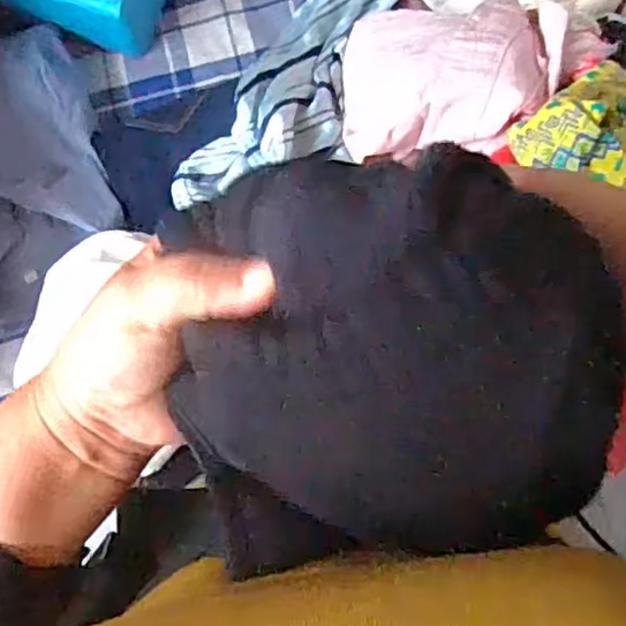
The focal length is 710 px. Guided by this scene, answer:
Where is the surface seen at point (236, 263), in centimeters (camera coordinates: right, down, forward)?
(-2.5, -1.7, 23.4)

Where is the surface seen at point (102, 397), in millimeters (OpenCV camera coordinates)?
(-76, 30, 258)

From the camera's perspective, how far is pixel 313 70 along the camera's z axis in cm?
76.5

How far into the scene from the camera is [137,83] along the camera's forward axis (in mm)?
810

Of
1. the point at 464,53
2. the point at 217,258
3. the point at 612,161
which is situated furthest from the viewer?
the point at 464,53

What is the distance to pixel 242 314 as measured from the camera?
23.2 centimetres

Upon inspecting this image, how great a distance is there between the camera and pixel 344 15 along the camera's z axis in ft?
2.663

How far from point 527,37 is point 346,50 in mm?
202

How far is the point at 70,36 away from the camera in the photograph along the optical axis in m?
0.783

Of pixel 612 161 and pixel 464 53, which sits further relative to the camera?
pixel 464 53

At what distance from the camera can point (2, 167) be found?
74.1cm

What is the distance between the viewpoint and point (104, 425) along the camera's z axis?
0.874 feet

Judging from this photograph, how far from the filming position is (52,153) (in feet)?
2.453

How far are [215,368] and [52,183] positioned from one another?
1.914 feet

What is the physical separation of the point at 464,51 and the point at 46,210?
1.492 ft

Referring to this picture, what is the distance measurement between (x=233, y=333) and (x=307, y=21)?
2.245 ft

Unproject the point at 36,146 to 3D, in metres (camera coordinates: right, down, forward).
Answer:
(-0.296, -0.178, 0.748)

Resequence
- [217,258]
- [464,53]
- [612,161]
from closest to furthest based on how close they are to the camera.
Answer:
[217,258], [612,161], [464,53]

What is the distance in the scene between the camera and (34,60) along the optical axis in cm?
76.1

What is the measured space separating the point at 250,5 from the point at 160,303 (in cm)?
71.0

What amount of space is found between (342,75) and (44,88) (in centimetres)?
32.5

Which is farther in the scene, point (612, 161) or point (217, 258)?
point (612, 161)
